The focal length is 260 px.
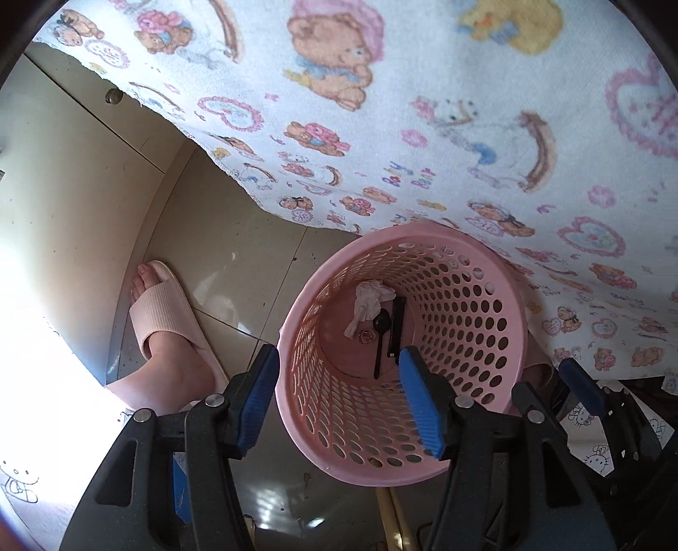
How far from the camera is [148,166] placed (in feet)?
0.896

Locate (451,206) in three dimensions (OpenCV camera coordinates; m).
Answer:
(0.064, -0.043, 0.131)

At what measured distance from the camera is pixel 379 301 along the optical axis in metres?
0.410

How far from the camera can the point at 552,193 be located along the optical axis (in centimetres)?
6.0

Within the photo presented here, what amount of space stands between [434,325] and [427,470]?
0.216m

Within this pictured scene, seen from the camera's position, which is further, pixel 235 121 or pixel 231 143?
pixel 231 143

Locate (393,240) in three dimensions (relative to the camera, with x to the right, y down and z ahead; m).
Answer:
(0.043, -0.033, 0.196)

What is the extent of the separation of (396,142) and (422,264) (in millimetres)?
216

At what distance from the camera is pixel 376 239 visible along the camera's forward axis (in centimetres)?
19.3

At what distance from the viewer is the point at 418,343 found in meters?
0.406

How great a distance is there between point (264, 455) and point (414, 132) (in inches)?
20.57

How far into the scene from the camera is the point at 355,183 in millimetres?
160

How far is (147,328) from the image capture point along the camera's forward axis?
29.9 centimetres

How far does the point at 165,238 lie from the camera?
376mm

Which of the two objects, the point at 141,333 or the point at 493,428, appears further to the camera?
the point at 141,333

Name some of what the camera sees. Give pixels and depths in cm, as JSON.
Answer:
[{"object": "teddy-print cloth", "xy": [424, 127], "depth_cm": 6.6}, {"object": "pink perforated basket", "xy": [403, 462], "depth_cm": 21.9}]

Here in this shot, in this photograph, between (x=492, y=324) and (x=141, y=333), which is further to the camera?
(x=141, y=333)

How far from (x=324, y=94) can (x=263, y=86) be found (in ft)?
0.078
